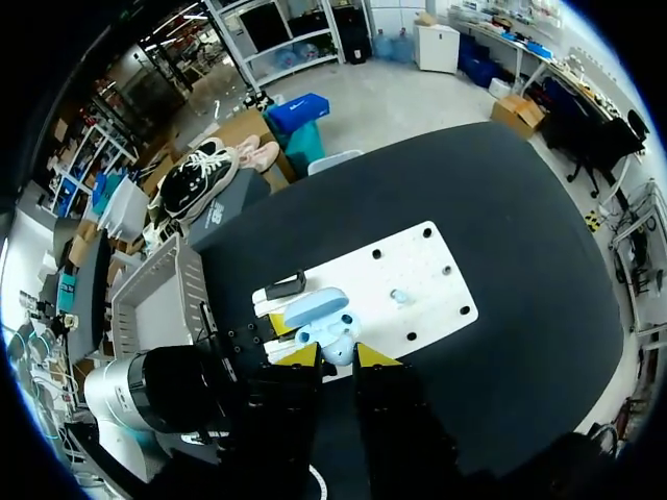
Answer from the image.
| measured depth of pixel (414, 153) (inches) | 14.3 |
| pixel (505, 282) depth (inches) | 10.2 |
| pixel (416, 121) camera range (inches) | 54.9 |
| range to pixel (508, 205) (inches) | 11.5 |
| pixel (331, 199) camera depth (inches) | 14.3 |
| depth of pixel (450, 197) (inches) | 12.5 |
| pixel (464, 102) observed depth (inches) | 54.5 |
